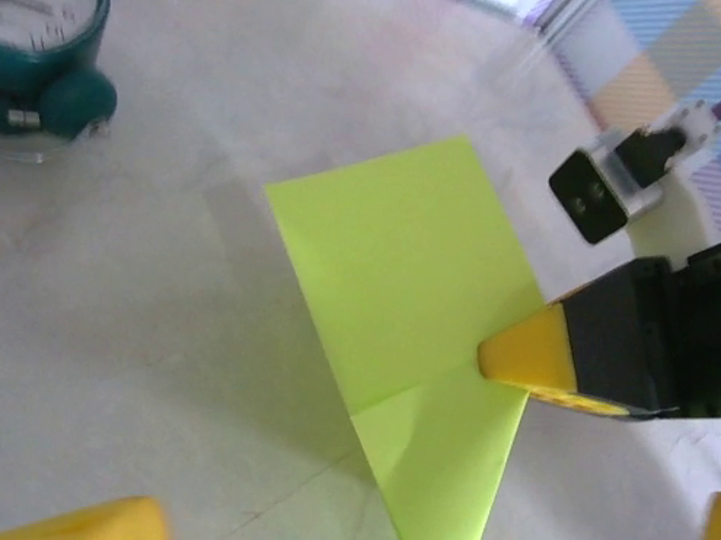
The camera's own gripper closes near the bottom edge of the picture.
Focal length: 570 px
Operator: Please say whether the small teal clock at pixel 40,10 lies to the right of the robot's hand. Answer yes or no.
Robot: No.
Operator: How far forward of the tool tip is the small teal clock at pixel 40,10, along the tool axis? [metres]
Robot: It's 0.205 m.
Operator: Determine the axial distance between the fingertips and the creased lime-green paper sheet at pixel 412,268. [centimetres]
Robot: About 15.2 cm.
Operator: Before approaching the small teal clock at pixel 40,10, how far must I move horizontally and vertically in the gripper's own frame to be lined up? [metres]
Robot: Move 0.166 m left and 0.081 m up.
